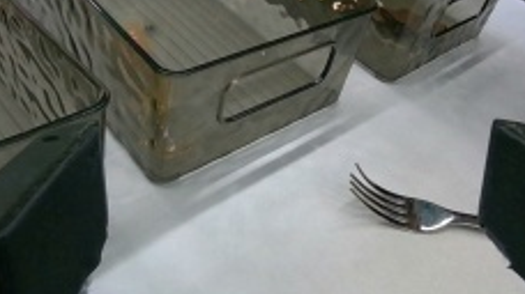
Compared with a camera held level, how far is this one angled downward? 44 deg
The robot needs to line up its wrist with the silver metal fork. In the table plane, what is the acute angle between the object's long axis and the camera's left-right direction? 21 deg
